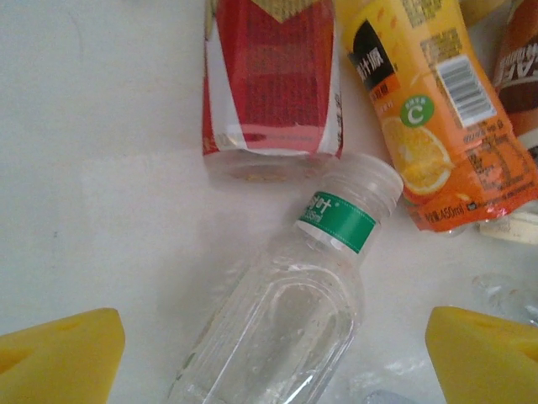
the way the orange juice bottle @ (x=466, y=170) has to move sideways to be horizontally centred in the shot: left.
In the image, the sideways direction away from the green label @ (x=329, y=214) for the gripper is left.
